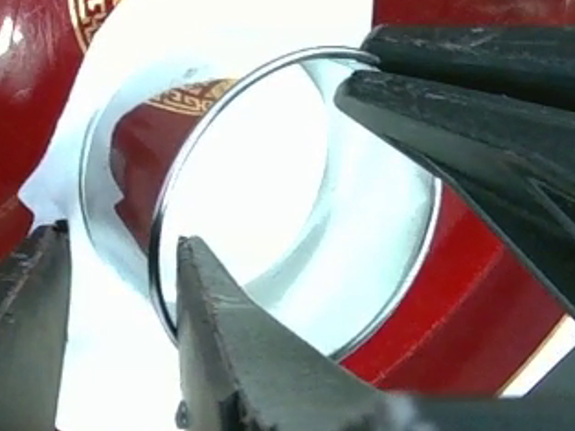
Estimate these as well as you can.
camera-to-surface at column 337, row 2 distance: 0.193 meters.
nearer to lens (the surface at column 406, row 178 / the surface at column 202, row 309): The surface at column 202, row 309.
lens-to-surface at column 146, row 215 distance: 0.161 meters.
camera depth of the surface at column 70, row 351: 0.189 meters.
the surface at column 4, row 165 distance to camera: 0.164 meters.
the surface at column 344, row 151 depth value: 0.195 meters.
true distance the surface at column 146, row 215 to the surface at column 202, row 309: 0.062 meters.
